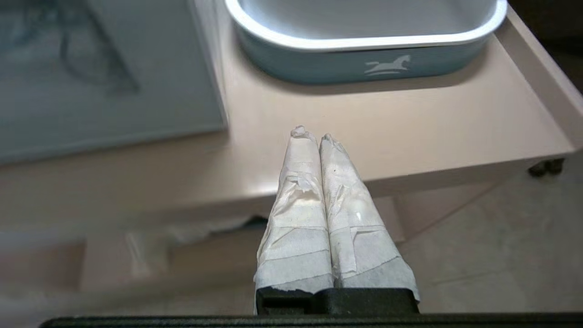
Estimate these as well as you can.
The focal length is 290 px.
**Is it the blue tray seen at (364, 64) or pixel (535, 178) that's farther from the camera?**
pixel (535, 178)

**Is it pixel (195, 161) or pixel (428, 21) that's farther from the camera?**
pixel (428, 21)

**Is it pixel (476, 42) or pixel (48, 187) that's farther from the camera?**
pixel (476, 42)

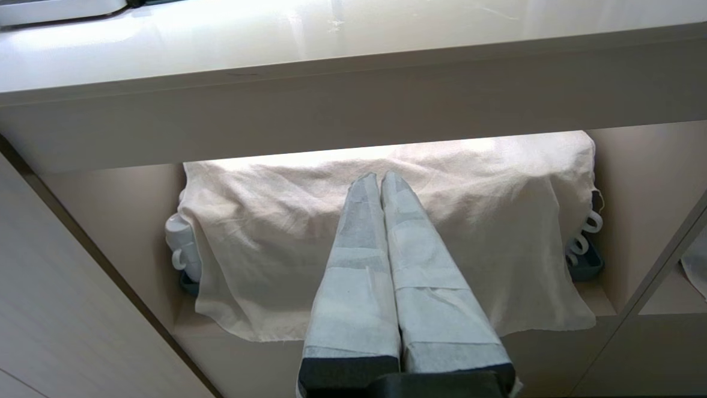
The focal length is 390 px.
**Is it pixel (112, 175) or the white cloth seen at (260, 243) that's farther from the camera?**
the white cloth seen at (260, 243)

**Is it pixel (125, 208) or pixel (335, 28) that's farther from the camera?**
pixel (125, 208)

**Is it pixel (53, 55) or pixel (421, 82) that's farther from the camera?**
pixel (53, 55)

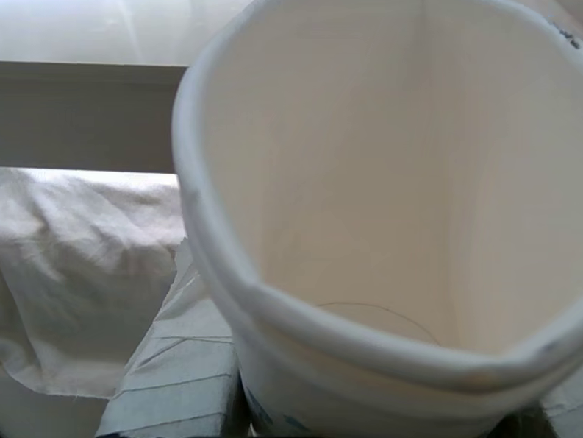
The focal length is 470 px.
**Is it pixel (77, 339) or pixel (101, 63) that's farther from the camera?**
pixel (77, 339)

